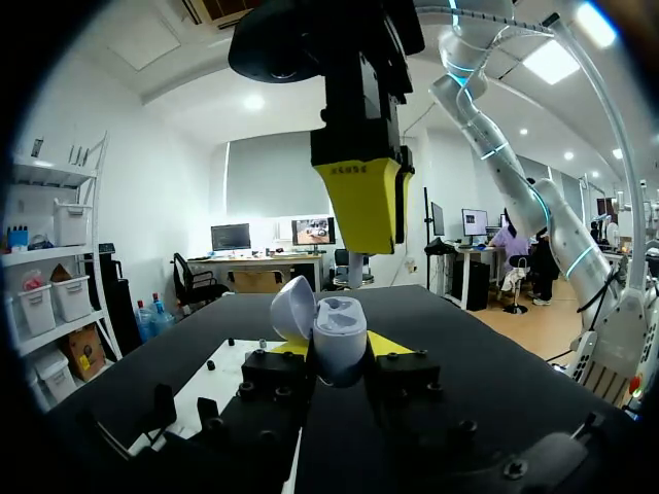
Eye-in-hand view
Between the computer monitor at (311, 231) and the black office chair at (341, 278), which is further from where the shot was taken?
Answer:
computer monitor
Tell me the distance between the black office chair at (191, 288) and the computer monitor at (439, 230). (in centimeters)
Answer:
271.4
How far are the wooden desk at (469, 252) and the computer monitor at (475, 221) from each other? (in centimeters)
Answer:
64.2
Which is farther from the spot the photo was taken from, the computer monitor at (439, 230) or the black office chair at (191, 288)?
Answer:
computer monitor
